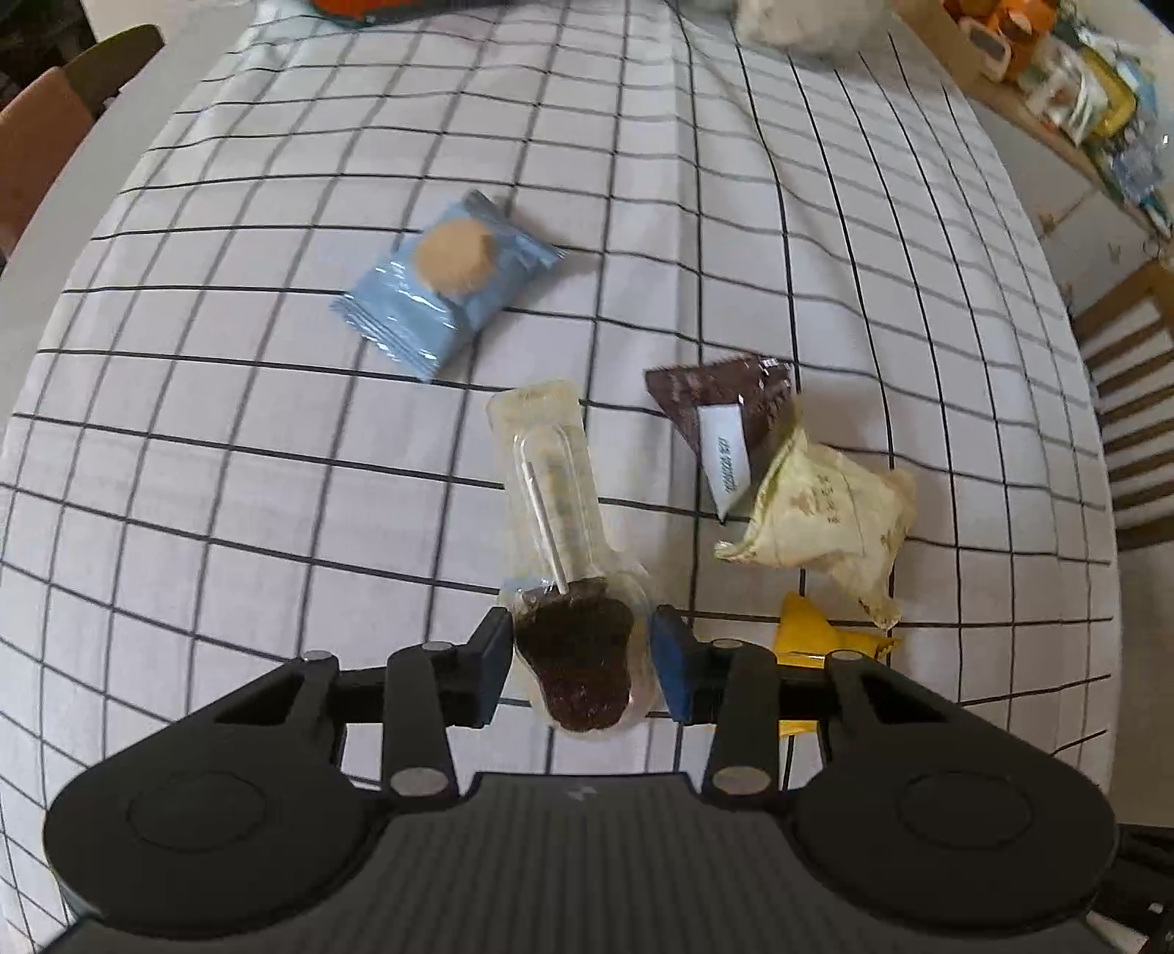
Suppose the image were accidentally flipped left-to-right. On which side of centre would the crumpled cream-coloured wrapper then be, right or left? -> Left.
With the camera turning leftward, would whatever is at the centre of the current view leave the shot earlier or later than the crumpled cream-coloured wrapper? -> Later.
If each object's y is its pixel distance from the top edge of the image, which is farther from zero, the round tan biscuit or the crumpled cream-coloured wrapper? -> The crumpled cream-coloured wrapper.
